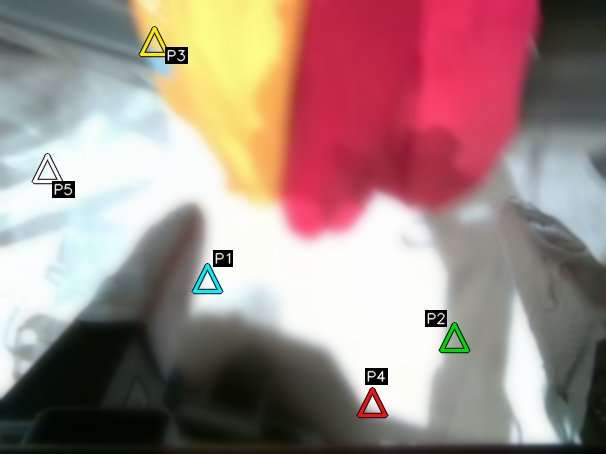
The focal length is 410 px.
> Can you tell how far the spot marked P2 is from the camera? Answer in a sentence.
From where the picture was taken, the spot marked P2 is about 62.5 centimetres away.
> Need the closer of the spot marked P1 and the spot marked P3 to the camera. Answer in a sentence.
Of the spot marked P1 and the spot marked P3, the one in front from the camera's view is the spot marked P3.
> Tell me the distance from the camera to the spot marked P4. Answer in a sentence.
From the lens, the spot marked P4 is about 65.4 centimetres away.
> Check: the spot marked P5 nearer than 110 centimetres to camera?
Yes.
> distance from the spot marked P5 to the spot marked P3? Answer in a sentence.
Taking depth into account, the spot marked P5 and the spot marked P3 are 54.4 centimetres apart.
